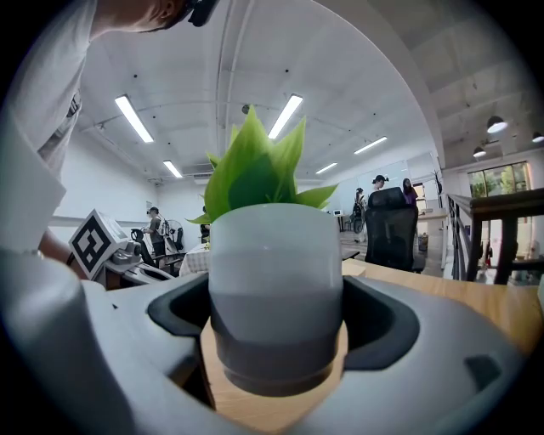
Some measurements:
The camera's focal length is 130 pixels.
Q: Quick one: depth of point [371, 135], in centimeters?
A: 359.7 centimeters.
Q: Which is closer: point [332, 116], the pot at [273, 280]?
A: The pot at [273, 280].
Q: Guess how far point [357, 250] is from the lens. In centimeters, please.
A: 280.1 centimeters.
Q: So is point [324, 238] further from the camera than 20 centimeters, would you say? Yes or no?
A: No.
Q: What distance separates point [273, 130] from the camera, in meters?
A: 2.346 meters.
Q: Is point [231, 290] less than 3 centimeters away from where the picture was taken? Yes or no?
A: No.
